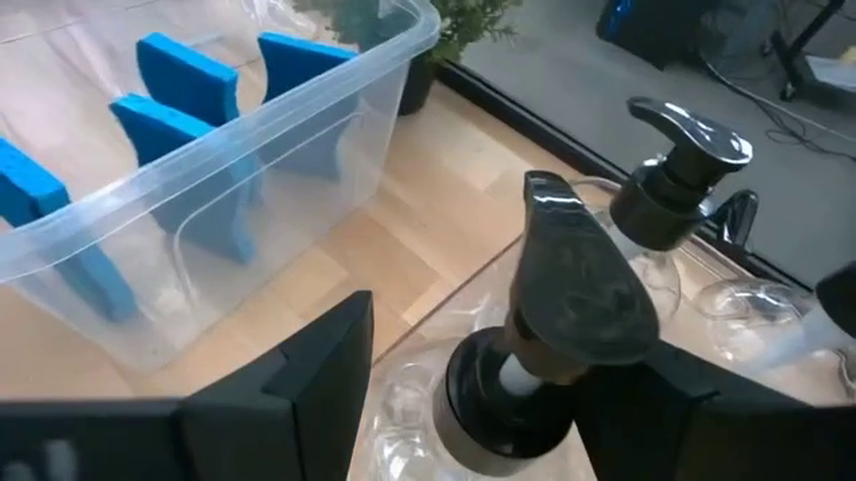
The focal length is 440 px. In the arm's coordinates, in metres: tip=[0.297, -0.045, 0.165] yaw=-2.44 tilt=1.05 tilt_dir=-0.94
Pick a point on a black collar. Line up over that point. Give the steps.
Black collar: pixel (498, 392)
Where the gripper would land: (405, 467)
Gap right in the picture ≈ 0.004 m
Gap up in the picture ≈ -0.022 m (as if seen from straight overhead; perspective puts the point's pixel above the landing spot)
Picture right, in the arm's axes = (cos(yaw), sin(yaw)) = (cos(-2.44), sin(-2.44)) = (-0.764, -0.645)
Picture up, in the arm's axes = (-sin(yaw), cos(yaw)) = (0.645, -0.764)
Move = gap right * picture right + gap up * picture up = 0.004 * (-0.764, -0.645) + (-0.022) * (0.645, -0.764) = (-0.017, 0.014) m
New position = tip + move = (0.297, -0.045) + (-0.017, 0.014) = (0.280, -0.031) m
Distance to move = sqrt((-0.017)^2 + 0.014^2) = 0.022 m
Lined up already (within 0.02 m)? 0.022 >= 0.02, so no
